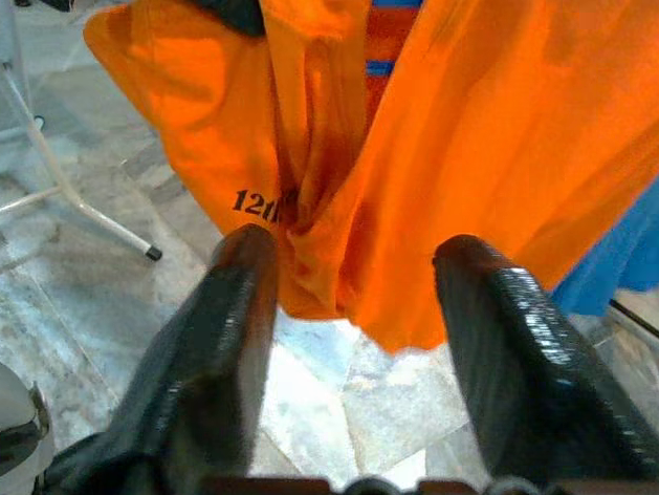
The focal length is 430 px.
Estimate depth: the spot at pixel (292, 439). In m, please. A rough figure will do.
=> 0.80 metres
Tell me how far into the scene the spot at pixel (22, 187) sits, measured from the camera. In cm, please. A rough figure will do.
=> 102 centimetres
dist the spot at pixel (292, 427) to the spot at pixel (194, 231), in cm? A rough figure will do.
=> 52 centimetres
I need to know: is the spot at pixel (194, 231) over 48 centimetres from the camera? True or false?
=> True
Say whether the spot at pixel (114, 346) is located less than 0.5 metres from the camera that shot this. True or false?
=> False
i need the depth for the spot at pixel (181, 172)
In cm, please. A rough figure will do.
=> 22 centimetres
